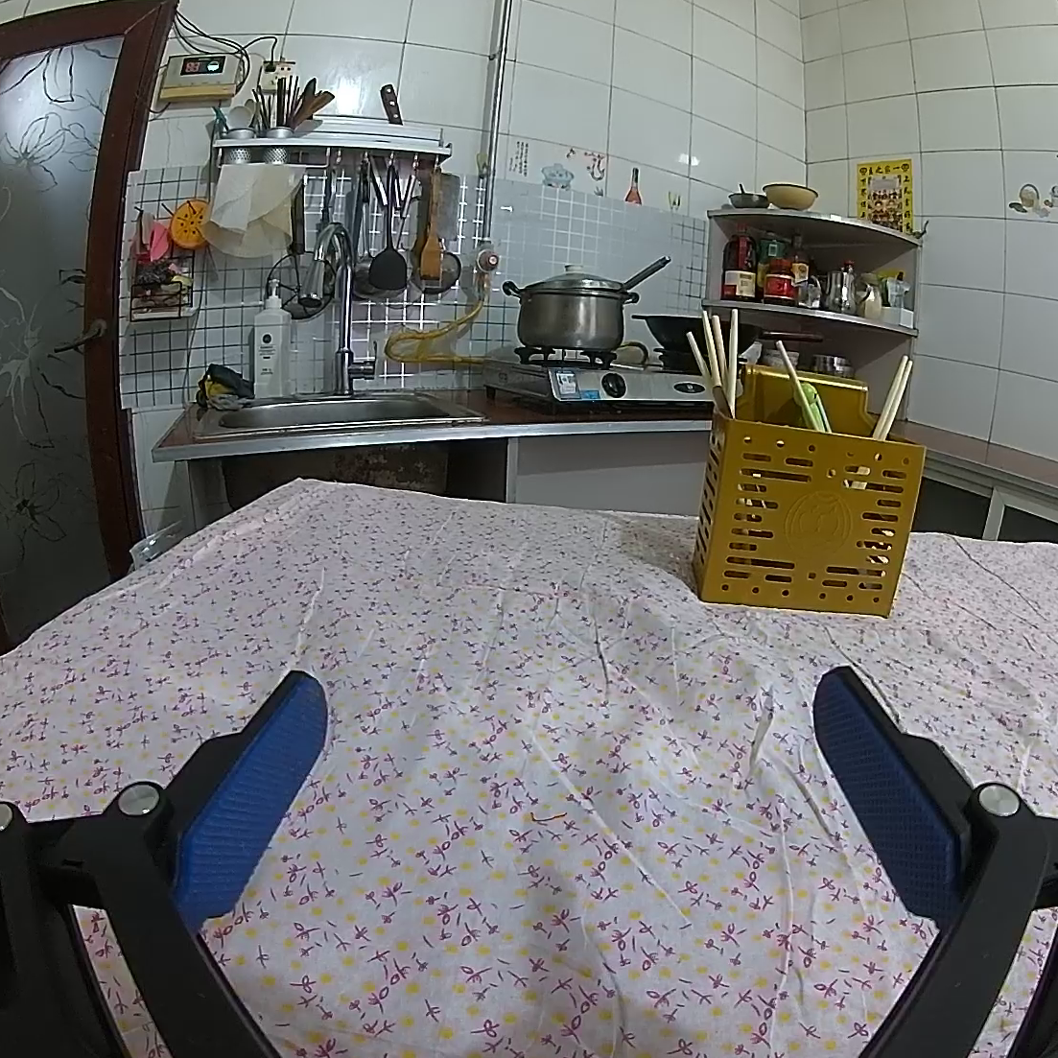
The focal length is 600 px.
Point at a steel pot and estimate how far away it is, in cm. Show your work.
Location: (575, 308)
Endpoints: (586, 272), (594, 350)
Span in pixels = √((594 − 586)² + (350 − 272)²) = 78 px
Actual span ≈ 17.5 cm
Distance = focal length × actual span ÷ span in pixels = 600 × 17.5 ÷ 78 = 134.6 cm
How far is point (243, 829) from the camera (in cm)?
7.1
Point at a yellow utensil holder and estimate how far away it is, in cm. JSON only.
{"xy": [804, 516], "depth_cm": 38.7}
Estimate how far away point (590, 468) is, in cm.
121.3
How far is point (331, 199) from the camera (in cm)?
122.3
